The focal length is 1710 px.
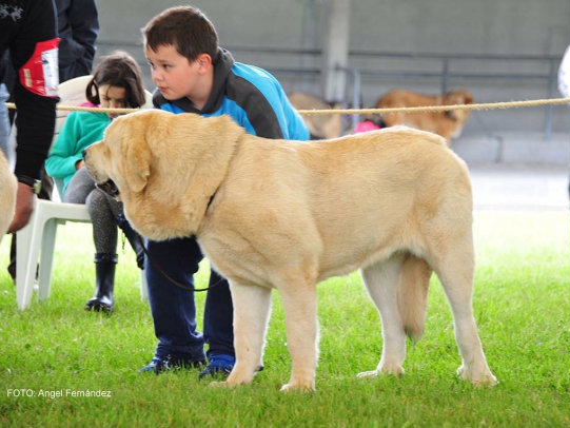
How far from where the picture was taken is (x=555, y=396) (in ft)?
23.8

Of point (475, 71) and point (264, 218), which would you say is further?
point (475, 71)

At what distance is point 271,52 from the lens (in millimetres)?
42687

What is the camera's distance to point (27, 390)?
23.2 ft

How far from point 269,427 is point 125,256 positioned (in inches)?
373

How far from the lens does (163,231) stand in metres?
7.02

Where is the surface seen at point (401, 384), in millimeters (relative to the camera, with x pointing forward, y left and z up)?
(7364, -503, -732)

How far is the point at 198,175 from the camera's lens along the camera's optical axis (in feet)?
22.4

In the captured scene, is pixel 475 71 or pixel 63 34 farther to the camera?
pixel 475 71

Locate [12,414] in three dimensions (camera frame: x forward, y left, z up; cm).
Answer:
(638, 102, -75)

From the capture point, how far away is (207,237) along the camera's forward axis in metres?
6.90

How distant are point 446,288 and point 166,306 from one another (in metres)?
1.41

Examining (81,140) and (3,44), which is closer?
(3,44)

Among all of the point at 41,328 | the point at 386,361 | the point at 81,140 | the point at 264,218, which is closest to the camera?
the point at 264,218

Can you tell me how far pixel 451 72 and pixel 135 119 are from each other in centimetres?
3771

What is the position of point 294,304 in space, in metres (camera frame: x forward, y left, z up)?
(6.87, -0.04, -0.36)

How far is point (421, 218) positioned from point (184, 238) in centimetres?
117

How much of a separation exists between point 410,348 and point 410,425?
2794 mm

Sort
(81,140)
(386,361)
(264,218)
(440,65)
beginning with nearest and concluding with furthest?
(264,218), (386,361), (81,140), (440,65)

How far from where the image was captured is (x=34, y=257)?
1113 centimetres

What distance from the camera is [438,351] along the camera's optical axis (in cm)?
894

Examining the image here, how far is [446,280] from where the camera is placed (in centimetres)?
739

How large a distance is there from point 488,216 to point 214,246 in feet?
52.0
